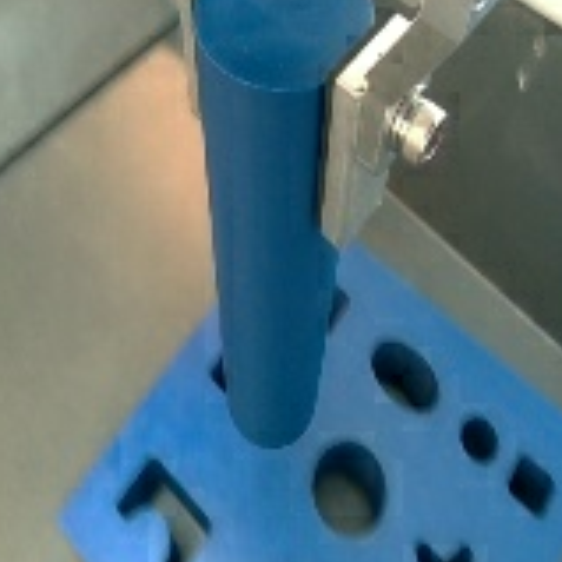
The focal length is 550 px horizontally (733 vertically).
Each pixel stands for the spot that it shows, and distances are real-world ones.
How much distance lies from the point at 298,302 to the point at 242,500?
177 millimetres

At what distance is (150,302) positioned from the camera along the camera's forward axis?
420 mm

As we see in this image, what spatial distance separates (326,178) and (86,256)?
1.146ft

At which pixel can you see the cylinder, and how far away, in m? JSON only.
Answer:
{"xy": [270, 217], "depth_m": 0.137}

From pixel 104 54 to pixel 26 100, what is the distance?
0.264 feet

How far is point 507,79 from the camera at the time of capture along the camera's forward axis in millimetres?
348

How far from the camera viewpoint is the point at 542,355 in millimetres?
411

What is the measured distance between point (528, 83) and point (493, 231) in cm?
9.5

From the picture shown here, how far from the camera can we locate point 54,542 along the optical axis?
13.72 inches

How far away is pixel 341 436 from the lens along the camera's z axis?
13.06 inches

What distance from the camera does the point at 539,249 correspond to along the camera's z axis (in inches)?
15.28

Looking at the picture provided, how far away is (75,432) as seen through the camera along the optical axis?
1.238 ft

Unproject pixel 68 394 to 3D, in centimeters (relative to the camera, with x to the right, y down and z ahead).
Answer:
(-15.2, 6.1, 38.8)

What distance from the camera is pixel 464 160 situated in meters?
0.401

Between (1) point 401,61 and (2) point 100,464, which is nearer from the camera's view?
(1) point 401,61

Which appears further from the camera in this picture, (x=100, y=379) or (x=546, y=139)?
(x=100, y=379)

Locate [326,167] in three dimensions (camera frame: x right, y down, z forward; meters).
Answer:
(0.010, -0.019, 0.127)
